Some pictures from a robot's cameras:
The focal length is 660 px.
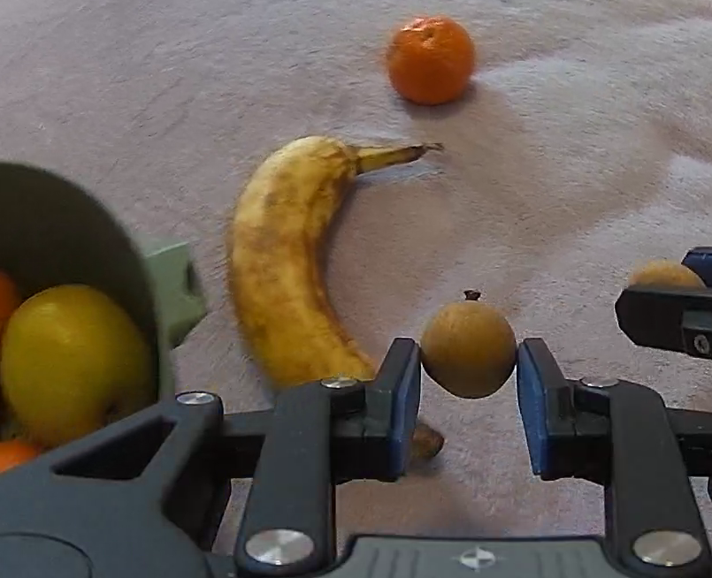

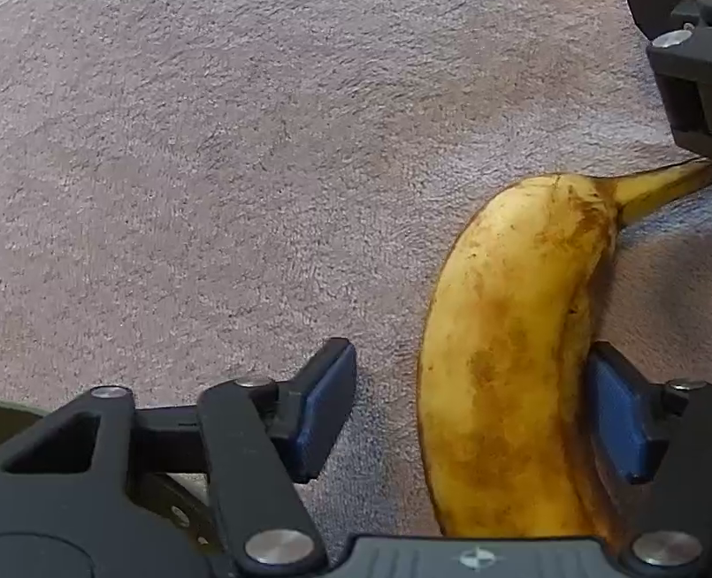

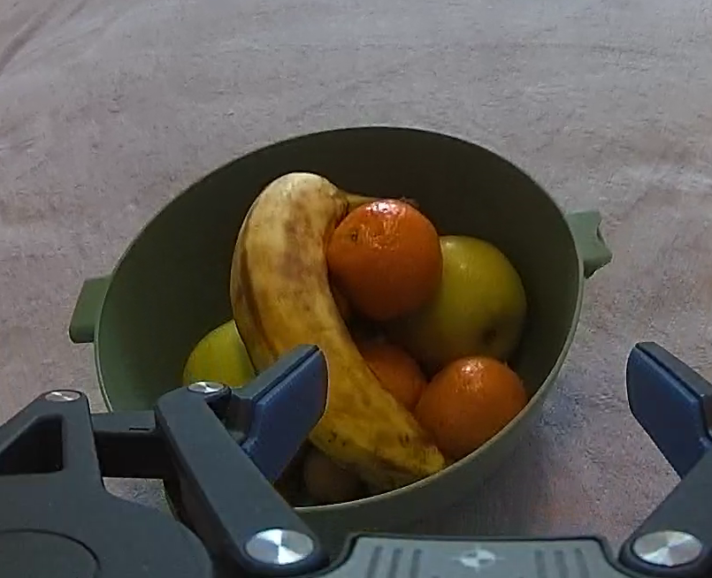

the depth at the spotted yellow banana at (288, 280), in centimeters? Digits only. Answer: 24.4
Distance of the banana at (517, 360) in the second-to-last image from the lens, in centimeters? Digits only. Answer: 13.8
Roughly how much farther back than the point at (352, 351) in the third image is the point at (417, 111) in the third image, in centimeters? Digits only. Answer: 19.5
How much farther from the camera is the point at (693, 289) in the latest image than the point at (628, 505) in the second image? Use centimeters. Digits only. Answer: 16.3
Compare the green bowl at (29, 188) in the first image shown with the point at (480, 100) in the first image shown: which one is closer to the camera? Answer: green bowl at (29, 188) in the first image shown
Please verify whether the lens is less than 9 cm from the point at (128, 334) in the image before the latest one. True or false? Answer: False.
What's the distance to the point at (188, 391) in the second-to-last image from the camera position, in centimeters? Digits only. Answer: 19.3
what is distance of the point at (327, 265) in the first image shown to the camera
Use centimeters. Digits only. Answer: 28.9
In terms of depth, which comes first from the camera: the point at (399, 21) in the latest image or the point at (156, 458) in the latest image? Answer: point at (156, 458) in the latest image
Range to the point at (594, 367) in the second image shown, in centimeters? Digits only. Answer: 13.6
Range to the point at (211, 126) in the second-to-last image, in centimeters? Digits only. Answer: 20.7
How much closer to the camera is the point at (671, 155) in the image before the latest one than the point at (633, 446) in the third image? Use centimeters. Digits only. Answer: 10.1
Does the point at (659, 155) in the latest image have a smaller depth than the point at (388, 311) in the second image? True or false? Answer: False.
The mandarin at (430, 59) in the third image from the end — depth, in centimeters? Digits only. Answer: 31.4
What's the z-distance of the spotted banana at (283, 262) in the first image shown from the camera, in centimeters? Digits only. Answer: 25.4
